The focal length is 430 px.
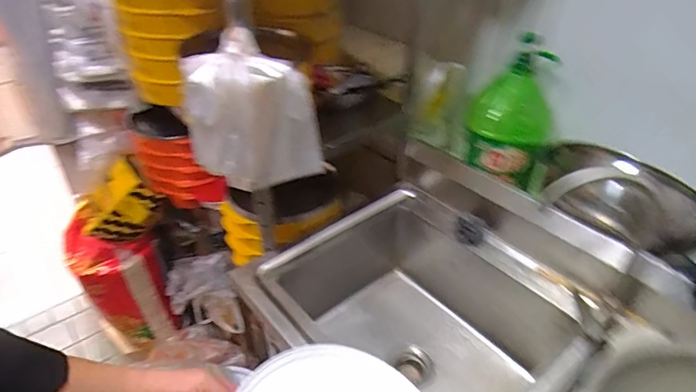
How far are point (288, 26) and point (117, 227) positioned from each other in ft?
2.76

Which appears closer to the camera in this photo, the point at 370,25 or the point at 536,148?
the point at 536,148

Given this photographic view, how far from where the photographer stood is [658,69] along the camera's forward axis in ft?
3.01

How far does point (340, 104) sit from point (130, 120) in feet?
2.48

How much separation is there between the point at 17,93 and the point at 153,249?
26.64 inches

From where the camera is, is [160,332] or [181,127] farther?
[160,332]

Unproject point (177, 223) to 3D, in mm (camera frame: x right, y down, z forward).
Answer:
(-589, 94, 1488)

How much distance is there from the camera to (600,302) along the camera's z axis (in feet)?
2.78

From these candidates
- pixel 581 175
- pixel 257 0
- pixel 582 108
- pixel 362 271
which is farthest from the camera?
pixel 362 271

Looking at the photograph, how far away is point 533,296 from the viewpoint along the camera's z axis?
1.05 meters

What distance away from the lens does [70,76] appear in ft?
4.38

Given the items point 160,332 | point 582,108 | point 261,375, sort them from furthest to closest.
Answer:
1. point 160,332
2. point 582,108
3. point 261,375

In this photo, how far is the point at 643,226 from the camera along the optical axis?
2.466ft

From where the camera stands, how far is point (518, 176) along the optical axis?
104.2 centimetres

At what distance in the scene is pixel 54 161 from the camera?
1.54 metres

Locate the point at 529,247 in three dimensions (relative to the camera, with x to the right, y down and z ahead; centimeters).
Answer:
(43.8, 12.3, 104.0)

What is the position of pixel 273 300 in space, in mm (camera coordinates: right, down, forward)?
(-179, 251, 1032)

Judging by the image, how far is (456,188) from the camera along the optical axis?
1.22 m

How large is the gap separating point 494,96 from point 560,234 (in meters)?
0.36

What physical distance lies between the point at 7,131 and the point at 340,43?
48.07 inches

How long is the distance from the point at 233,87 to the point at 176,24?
473 mm

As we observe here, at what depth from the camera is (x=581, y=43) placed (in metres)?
0.98
